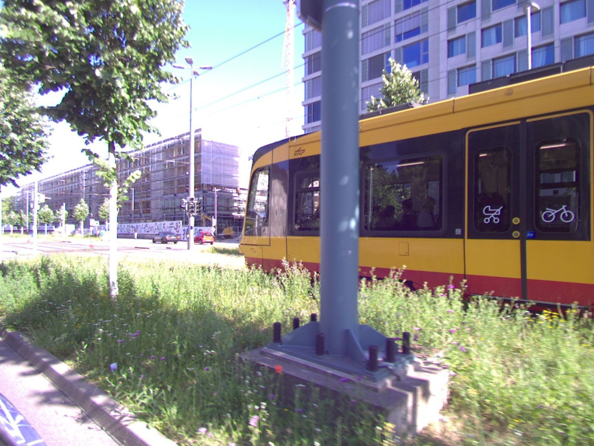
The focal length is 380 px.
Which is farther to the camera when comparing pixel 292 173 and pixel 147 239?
pixel 147 239

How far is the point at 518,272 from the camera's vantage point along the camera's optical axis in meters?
4.97

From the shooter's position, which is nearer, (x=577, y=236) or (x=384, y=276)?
(x=577, y=236)

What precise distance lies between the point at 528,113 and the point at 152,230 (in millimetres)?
69155

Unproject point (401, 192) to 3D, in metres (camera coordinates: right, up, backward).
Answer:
(1.71, 0.49, -6.15)

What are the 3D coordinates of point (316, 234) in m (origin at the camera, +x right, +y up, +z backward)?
(0.38, -0.23, -7.42)

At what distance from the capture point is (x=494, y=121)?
205 inches

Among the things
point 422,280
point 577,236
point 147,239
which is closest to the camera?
point 577,236

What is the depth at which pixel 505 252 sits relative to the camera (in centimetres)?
507

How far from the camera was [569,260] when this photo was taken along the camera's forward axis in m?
4.61

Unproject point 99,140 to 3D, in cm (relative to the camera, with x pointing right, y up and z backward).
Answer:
(-330, 135, -637)

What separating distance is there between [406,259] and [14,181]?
14.3 m

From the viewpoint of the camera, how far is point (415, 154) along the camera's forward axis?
605 centimetres

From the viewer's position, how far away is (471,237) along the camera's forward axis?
5332mm

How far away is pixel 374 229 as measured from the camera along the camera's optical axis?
652cm

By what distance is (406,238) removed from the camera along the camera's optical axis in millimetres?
6105

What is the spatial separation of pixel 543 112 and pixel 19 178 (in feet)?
50.7

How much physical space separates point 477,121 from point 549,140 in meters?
0.96

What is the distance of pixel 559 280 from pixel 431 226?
201 cm

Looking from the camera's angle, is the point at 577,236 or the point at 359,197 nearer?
the point at 359,197

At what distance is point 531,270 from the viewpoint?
16.0 ft

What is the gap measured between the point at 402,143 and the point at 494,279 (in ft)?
8.75

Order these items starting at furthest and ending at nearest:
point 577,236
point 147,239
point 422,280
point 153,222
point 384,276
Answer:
point 153,222 → point 147,239 → point 384,276 → point 422,280 → point 577,236
